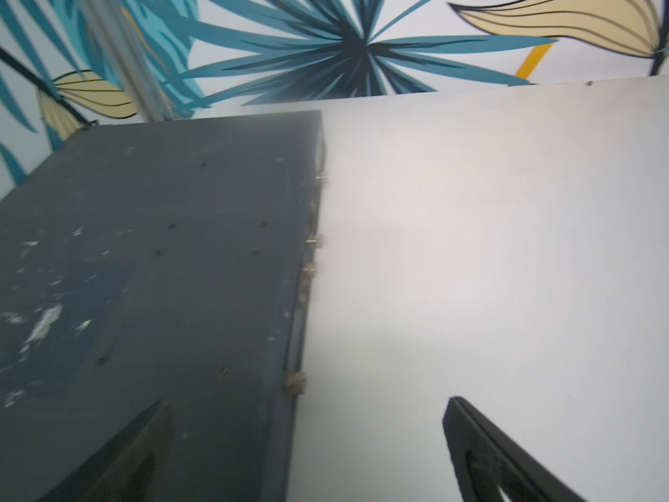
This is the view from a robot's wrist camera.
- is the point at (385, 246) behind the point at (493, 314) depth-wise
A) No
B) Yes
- B)
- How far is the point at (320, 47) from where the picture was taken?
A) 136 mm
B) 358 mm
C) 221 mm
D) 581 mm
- B)
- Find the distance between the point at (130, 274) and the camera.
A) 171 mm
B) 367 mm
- A)
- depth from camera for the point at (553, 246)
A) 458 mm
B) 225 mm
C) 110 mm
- B)
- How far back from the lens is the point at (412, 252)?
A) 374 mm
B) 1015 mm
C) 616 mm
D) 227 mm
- D)
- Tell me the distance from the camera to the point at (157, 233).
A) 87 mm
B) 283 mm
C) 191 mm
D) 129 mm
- C)
